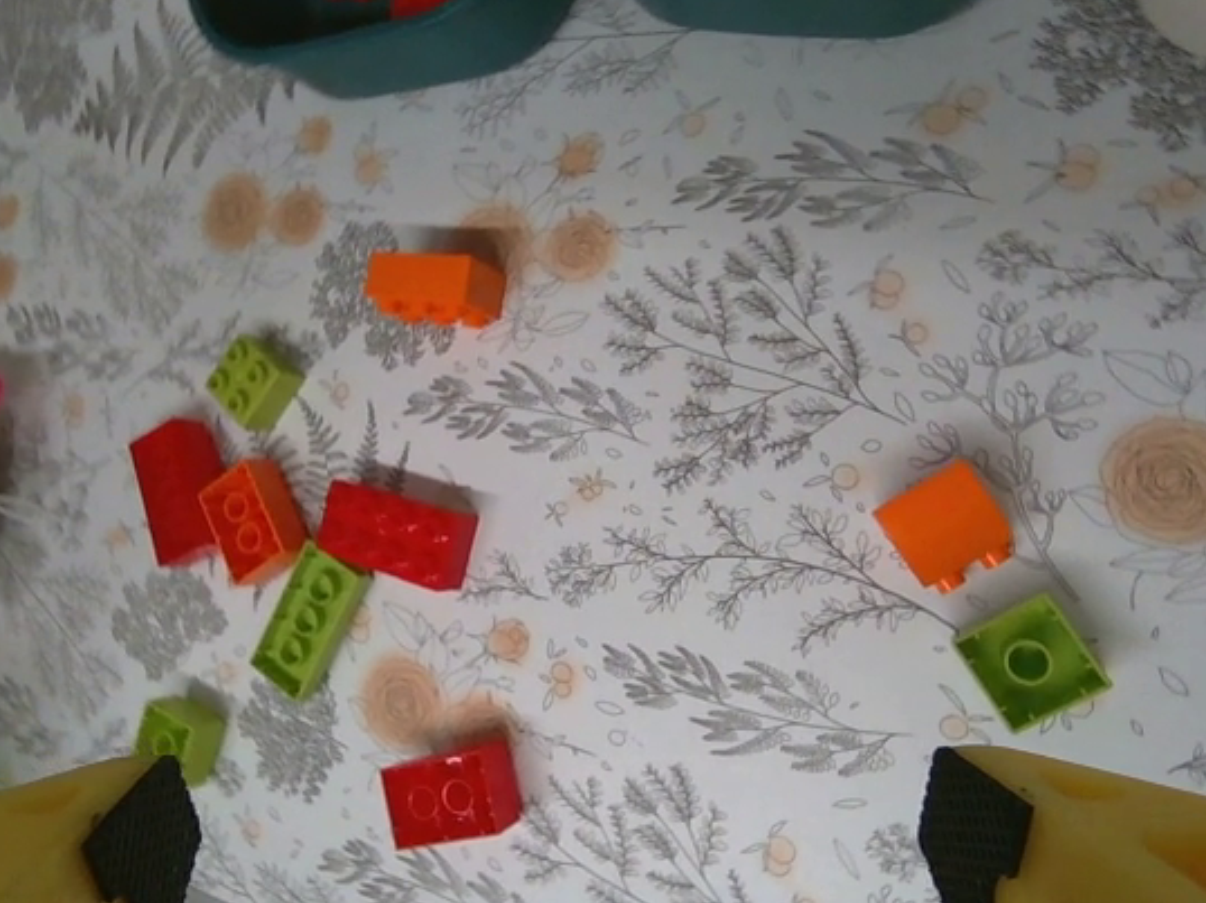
Query: How wide should I open the fingers to get around the small orange plastic brick @ (942, 523)? Answer in centimetres.
Result: 3.2
Query: What distance is the small orange plastic brick @ (942, 523) from the camera at? Answer in centimetres.
Result: 26.8
